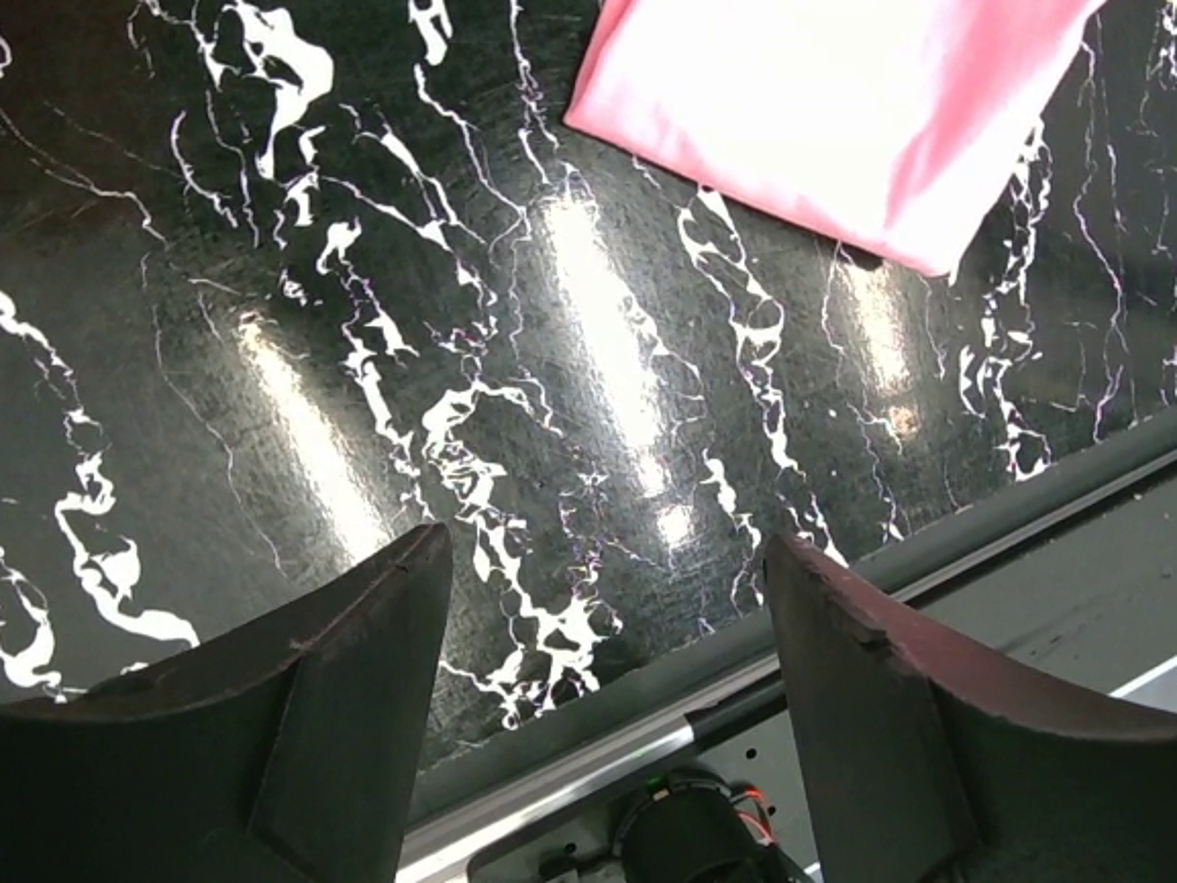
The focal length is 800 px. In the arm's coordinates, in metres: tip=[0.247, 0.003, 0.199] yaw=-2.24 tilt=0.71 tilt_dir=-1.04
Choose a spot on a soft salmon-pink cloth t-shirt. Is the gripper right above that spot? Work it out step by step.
Soft salmon-pink cloth t-shirt: at (857, 92)
Spot straight below the gripper: (476, 397)
Gap right in the image ≈ 0.158 m
Gap up in the image ≈ 0.126 m
Image right, in the arm's axes = (cos(yaw), sin(yaw)) = (cos(-2.24), sin(-2.24)) = (-0.620, -0.784)
Image up, in the arm's axes = (-sin(yaw), cos(yaw)) = (0.784, -0.620)
Move = gap right × image right + gap up × image up = 0.158 × (-0.620, -0.784) + 0.126 × (0.784, -0.620) = (0.001, -0.202) m
New position = tip + move = (0.247, 0.003) + (0.001, -0.202) = (0.248, -0.199) m
Distance to move = √(0.001² + (-0.202)²) = 0.202 m
Lined up (within 0.02 m)? 0.202 ≥ 0.02, so no
